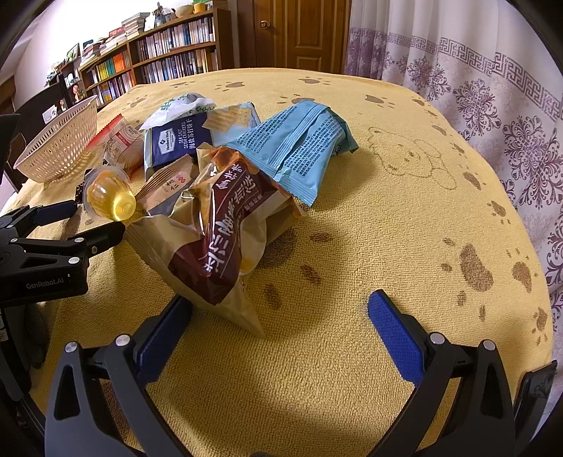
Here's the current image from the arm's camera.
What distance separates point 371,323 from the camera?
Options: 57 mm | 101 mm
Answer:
101 mm
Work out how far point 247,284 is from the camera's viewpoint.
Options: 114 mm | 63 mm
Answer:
114 mm
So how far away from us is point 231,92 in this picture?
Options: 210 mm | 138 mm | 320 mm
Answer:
320 mm
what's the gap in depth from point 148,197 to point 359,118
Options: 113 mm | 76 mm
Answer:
113 mm
